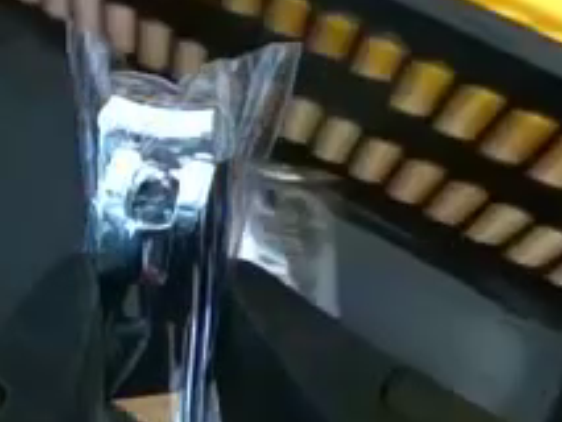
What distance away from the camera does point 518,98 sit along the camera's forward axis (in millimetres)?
114

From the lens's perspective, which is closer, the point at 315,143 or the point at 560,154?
the point at 560,154

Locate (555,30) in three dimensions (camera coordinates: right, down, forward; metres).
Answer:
(0.031, -0.021, 0.107)

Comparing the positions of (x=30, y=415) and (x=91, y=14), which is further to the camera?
(x=91, y=14)

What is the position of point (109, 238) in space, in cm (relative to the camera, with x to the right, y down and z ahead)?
(-1.8, 0.3, 9.1)

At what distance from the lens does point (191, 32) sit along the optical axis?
13.5 centimetres

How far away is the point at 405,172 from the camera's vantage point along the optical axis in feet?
0.47

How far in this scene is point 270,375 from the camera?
81 mm

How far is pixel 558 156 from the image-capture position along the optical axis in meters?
0.12

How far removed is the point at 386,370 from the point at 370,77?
56 mm

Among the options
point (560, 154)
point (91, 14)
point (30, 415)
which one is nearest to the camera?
point (30, 415)

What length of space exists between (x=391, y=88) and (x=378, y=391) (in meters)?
0.06

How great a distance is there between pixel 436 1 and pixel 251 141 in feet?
0.10

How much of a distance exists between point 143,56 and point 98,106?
0.194 feet

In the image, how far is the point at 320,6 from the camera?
0.12 meters

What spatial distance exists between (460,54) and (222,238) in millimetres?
38

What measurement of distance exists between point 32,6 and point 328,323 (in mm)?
93

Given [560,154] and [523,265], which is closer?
[560,154]

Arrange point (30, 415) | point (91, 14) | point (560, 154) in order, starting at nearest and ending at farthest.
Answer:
1. point (30, 415)
2. point (560, 154)
3. point (91, 14)

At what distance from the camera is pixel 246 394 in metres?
0.09

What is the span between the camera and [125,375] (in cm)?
9.4

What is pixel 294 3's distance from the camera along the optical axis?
117 millimetres

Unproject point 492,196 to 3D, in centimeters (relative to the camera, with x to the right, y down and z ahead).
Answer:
(3.0, -0.2, 13.6)
